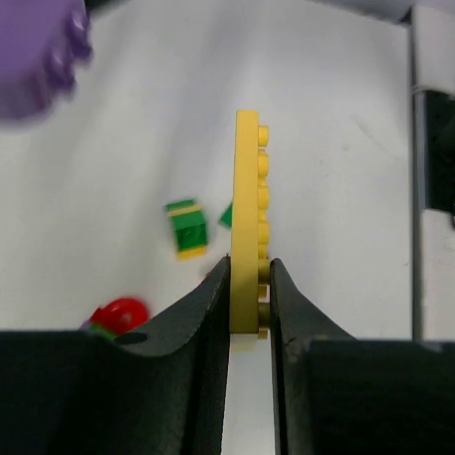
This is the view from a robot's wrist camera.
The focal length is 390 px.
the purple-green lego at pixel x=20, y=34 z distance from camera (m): 0.119
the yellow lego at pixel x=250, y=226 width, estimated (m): 0.013
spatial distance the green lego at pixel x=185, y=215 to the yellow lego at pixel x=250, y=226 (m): 0.236
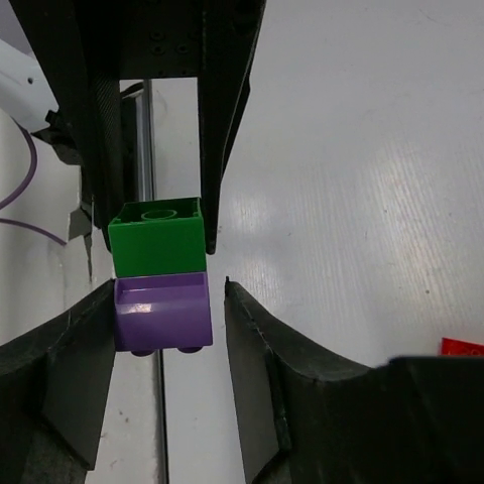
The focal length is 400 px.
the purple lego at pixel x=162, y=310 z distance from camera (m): 0.128
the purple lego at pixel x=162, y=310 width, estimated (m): 0.030
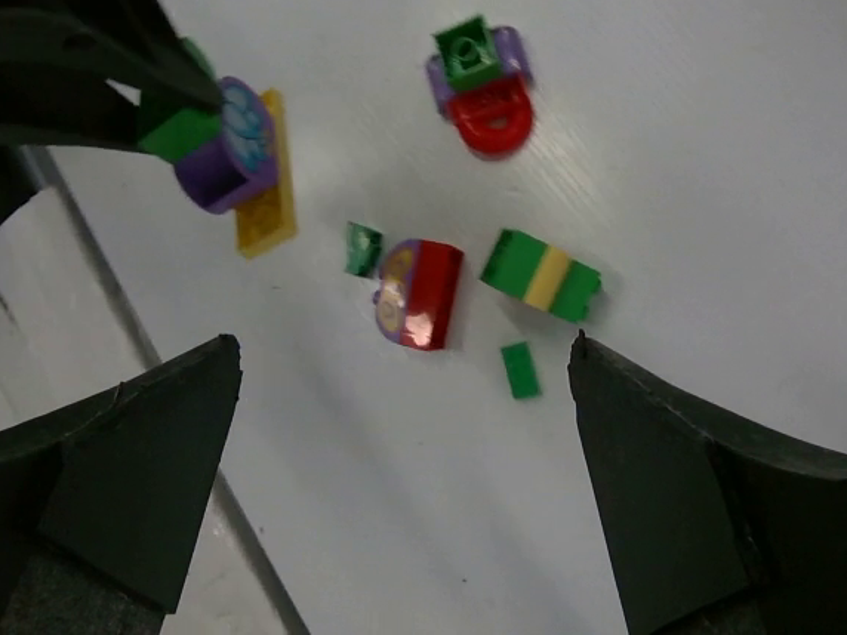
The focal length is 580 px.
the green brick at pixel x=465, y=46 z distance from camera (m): 0.339
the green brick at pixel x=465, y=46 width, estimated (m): 0.031
